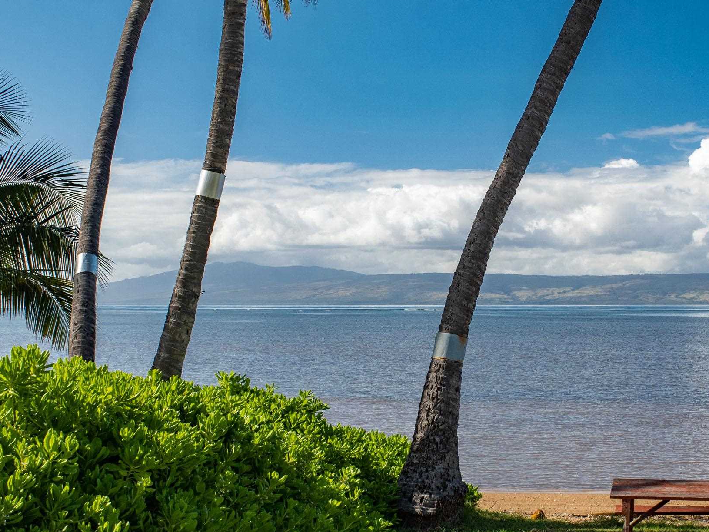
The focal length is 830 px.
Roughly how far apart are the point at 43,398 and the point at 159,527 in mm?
897

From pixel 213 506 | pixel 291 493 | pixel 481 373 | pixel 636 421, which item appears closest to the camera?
pixel 213 506

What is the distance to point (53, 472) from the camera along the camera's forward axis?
3.72m

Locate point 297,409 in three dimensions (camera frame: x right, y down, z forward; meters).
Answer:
(-0.54, 1.42, 8.31)

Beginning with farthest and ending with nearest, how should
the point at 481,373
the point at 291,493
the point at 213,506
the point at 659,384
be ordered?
the point at 481,373
the point at 659,384
the point at 291,493
the point at 213,506

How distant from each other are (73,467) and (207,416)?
59.5 inches

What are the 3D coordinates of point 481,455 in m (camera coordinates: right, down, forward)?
(2.76, 4.12, 17.78)

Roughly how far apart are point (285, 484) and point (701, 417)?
21020 mm

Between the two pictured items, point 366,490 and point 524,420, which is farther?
point 524,420

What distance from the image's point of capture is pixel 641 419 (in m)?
23.3

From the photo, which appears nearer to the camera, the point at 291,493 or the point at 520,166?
the point at 291,493

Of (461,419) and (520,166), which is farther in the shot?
(461,419)

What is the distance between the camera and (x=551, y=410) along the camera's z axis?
85.0ft

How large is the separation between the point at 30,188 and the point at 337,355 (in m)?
46.5

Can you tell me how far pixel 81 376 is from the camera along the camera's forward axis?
16.1 ft

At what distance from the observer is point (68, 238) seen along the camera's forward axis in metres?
11.9

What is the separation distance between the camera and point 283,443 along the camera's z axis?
19.6ft

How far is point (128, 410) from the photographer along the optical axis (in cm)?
455

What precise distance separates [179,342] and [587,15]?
5.20m

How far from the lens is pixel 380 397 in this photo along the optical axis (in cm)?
3046

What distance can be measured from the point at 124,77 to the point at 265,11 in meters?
3.65

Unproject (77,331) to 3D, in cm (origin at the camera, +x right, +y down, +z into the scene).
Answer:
(-282, 69, 901)

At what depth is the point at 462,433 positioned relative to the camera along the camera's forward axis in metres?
21.3
